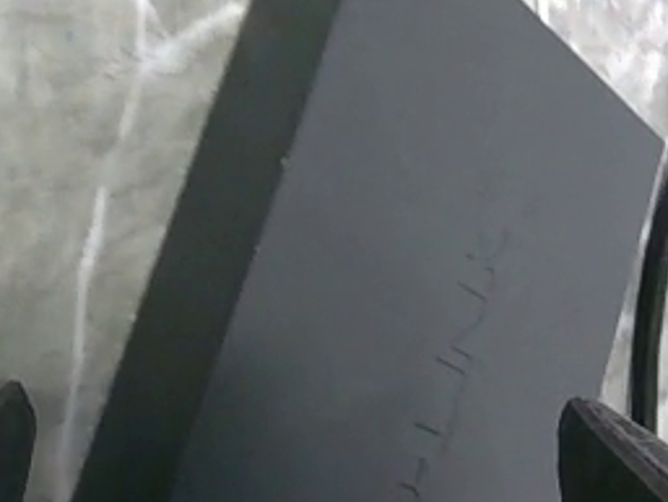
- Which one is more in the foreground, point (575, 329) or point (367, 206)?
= point (367, 206)
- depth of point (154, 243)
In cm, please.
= 17
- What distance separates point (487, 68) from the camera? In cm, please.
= 18
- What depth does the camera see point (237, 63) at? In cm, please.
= 18
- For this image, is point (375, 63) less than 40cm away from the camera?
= Yes.
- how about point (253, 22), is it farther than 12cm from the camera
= Yes.
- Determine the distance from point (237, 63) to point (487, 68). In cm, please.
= 4
